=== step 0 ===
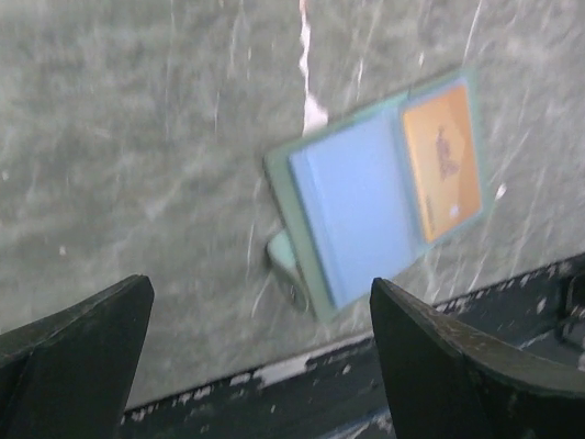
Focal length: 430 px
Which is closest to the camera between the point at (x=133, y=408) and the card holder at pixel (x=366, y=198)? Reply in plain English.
Of the point at (x=133, y=408) and the card holder at pixel (x=366, y=198), the camera is closer to the point at (x=133, y=408).
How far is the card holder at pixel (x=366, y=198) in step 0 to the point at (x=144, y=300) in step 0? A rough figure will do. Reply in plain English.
As the crow flies, the card holder at pixel (x=366, y=198) in step 0 to the point at (x=144, y=300) in step 0 is 0.14 metres.
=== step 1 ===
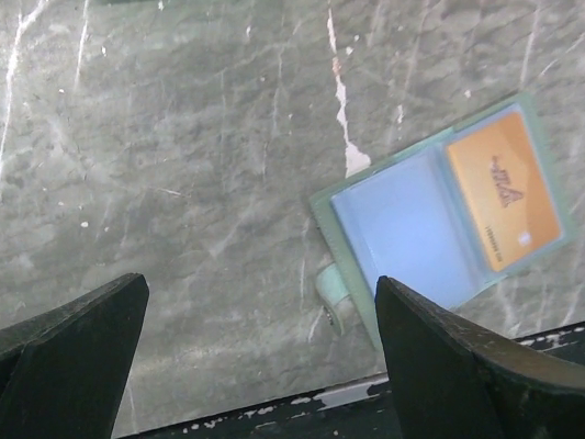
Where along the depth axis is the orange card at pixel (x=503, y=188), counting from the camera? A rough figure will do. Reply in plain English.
In this image, the depth of the orange card at pixel (x=503, y=188) is roughly 0.27 metres.
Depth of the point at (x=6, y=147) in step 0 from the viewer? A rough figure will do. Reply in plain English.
The camera's distance to the point at (x=6, y=147) in step 0 comes out to 0.16 metres.
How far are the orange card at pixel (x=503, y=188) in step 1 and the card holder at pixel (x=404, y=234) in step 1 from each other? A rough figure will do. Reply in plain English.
In the real scene, the orange card at pixel (x=503, y=188) in step 1 and the card holder at pixel (x=404, y=234) in step 1 are separated by 0.07 metres, point to point.
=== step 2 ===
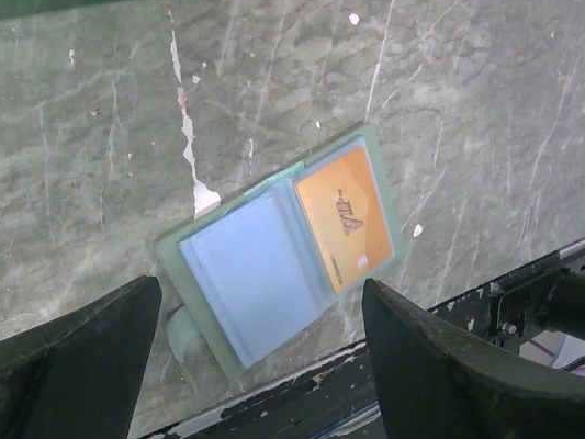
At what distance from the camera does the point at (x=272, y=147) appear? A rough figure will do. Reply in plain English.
From the viewpoint of this photo, the point at (x=272, y=147) is 0.25 metres away.
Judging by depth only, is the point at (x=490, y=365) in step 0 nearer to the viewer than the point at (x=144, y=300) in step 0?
Yes.
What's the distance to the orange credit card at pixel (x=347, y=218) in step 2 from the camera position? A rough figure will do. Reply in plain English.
The depth of the orange credit card at pixel (x=347, y=218) in step 2 is 0.28 metres.
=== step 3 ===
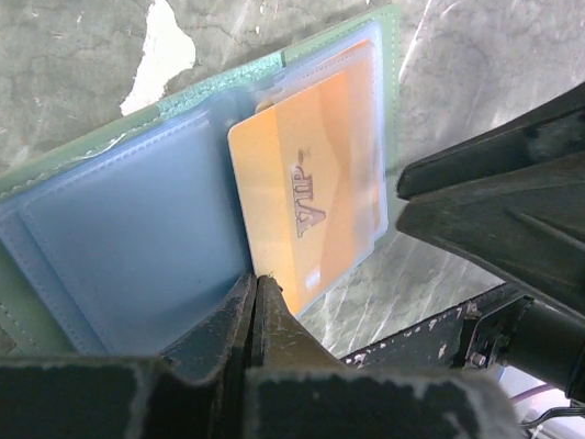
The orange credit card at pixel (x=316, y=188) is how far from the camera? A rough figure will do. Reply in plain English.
The camera's distance to the orange credit card at pixel (x=316, y=188) comes out to 0.16 metres.
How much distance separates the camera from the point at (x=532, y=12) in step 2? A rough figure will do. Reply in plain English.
Seen from the camera, the point at (x=532, y=12) in step 2 lies at a depth of 0.36 metres.
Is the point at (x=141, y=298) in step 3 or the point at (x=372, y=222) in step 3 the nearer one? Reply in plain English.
Between the point at (x=141, y=298) in step 3 and the point at (x=372, y=222) in step 3, the one more in the foreground is the point at (x=141, y=298) in step 3.
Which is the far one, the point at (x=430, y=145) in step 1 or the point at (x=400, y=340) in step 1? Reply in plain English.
Depth comparison of the point at (x=430, y=145) in step 1 and the point at (x=400, y=340) in step 1: the farther is the point at (x=430, y=145) in step 1.
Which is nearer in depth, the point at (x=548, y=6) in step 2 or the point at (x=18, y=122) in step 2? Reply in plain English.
From the camera's viewpoint, the closer of the point at (x=548, y=6) in step 2 and the point at (x=18, y=122) in step 2 is the point at (x=18, y=122) in step 2.
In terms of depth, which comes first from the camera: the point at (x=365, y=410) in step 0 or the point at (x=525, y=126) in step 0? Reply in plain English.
Depth-wise, of the point at (x=365, y=410) in step 0 and the point at (x=525, y=126) in step 0, the nearer is the point at (x=365, y=410) in step 0.
